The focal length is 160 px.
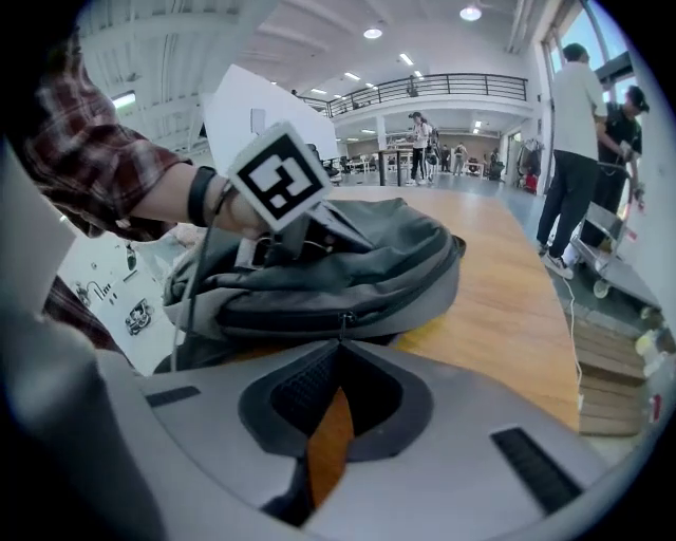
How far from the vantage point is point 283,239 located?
0.468 feet

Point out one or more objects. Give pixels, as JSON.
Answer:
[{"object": "bag", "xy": [349, 274]}]

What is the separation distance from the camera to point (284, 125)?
3.45 inches

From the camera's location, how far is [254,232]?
162 millimetres

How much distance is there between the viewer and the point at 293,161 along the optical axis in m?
0.101

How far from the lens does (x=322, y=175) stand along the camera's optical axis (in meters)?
0.111

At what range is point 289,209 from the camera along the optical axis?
0.118m

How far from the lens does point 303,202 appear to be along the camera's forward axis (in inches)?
4.64

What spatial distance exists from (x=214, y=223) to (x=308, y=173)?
0.120 m

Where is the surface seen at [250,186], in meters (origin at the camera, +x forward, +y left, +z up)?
(0.101, 0.066, 0.057)

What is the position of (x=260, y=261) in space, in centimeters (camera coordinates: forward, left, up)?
(18.1, 9.7, 0.3)

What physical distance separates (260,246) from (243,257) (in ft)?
0.097

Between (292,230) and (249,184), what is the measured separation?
53 mm

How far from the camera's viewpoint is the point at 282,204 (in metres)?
0.115

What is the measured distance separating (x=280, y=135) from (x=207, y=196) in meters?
0.098
